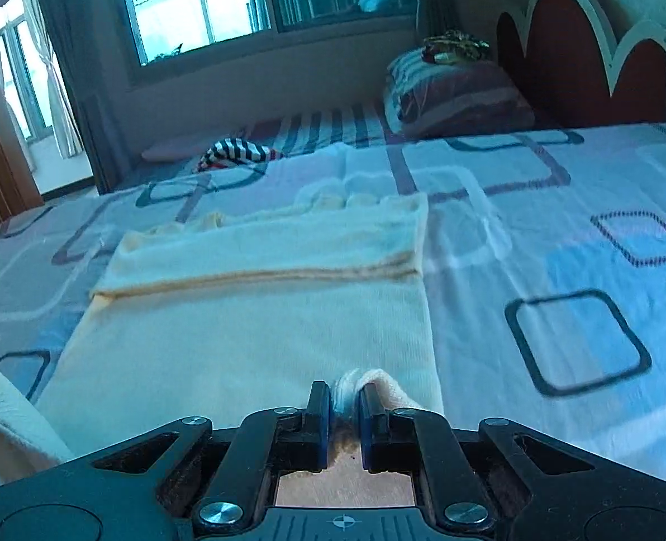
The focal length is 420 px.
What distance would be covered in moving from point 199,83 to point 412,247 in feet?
6.673

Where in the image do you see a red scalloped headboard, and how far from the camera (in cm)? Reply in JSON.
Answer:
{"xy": [596, 40], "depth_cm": 96.9}

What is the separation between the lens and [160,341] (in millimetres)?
363

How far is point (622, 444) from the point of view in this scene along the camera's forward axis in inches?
8.00

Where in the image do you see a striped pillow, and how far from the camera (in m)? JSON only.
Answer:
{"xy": [456, 90], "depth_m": 1.366}

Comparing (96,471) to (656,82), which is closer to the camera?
(96,471)

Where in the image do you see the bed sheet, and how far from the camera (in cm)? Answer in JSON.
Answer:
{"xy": [596, 264], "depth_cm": 35.2}

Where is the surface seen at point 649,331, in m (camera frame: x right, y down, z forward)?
(0.262, 0.047, 0.271)

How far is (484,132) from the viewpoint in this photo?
1403mm

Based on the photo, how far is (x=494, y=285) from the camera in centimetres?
35.9

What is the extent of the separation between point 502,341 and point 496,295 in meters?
0.057

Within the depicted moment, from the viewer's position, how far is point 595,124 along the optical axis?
112.1cm

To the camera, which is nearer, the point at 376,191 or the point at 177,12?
the point at 376,191

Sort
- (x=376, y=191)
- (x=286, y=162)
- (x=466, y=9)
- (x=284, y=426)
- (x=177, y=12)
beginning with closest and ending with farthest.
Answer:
1. (x=284, y=426)
2. (x=376, y=191)
3. (x=286, y=162)
4. (x=466, y=9)
5. (x=177, y=12)

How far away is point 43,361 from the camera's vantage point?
14.60 inches

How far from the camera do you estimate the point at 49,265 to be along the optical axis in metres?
0.568

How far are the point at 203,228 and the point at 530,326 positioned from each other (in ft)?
1.382

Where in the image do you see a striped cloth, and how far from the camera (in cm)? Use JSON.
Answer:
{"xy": [236, 152], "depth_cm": 117.2}

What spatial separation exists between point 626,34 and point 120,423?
138.1 cm

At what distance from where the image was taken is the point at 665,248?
13.72 inches

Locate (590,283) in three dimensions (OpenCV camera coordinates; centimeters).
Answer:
(23.8, 0.9, 33.4)
